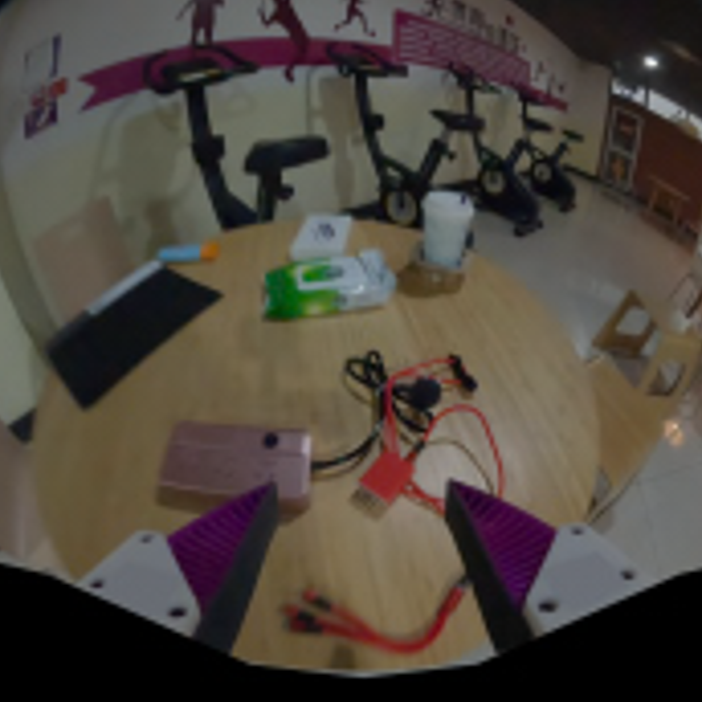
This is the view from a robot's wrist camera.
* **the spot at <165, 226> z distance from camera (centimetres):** 179.6
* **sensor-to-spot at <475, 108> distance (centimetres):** 284.9
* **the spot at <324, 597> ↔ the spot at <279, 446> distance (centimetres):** 15.8
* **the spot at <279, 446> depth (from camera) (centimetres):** 35.0
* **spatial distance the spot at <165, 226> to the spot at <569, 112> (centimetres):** 654.3
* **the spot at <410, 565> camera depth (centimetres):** 28.7
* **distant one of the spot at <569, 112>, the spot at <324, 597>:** spot at <569, 112>
